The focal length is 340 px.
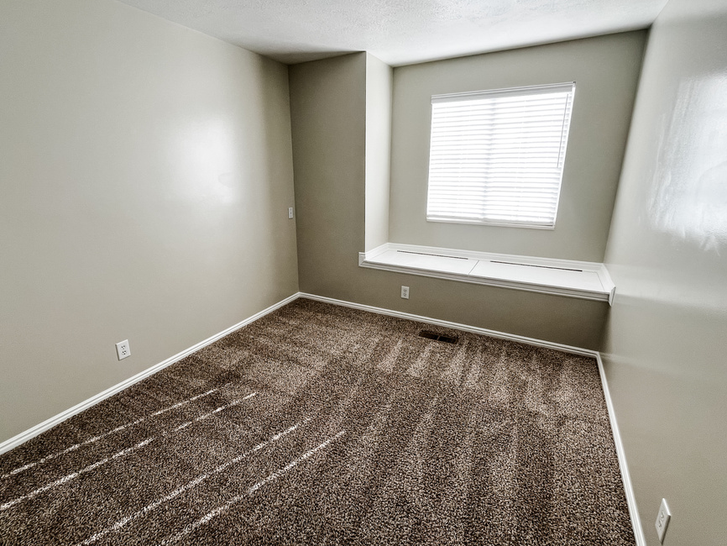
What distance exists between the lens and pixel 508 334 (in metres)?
3.04

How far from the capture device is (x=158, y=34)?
210 cm

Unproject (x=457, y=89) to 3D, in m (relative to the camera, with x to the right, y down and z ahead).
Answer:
(0.84, -1.69, 3.19)

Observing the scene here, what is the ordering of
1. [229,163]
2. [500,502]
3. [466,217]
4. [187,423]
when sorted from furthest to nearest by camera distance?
1. [466,217]
2. [229,163]
3. [187,423]
4. [500,502]

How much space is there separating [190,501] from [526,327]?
2.65 meters

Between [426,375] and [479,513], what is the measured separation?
105 centimetres

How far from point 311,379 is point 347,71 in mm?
2620

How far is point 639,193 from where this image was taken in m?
2.20

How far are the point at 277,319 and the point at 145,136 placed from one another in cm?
191

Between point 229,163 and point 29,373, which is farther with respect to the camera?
point 229,163

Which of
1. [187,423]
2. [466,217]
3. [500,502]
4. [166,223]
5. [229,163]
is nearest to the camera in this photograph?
[500,502]

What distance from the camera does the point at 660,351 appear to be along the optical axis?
1509 mm

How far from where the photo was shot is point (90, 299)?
6.45 feet

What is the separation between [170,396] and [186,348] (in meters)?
0.54

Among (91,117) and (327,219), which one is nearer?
(91,117)

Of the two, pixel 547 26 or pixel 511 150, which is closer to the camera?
pixel 547 26

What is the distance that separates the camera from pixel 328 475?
1675 mm

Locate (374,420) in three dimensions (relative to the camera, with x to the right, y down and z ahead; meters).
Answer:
(0.06, 0.88, 2.06)

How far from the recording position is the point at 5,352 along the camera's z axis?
1.65 metres

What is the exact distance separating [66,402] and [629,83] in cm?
442

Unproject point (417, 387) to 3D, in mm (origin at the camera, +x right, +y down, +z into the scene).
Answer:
(358, 785, 2377)

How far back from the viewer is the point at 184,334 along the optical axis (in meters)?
2.62

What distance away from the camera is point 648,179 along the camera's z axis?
2048 mm
